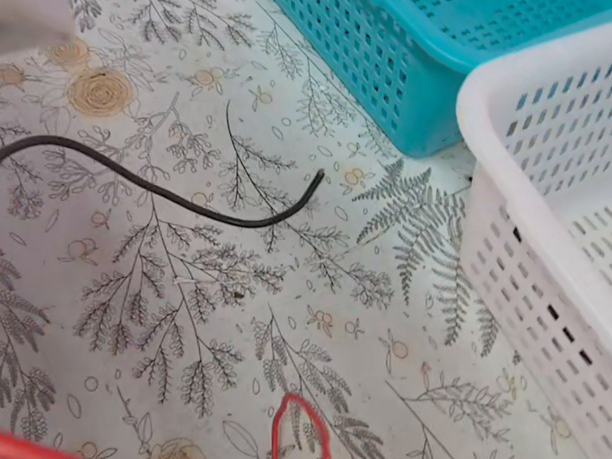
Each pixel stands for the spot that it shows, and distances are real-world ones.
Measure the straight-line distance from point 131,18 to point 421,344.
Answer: 0.279 meters.
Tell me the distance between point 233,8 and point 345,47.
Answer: 0.105 meters.
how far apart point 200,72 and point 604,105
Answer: 0.242 meters.
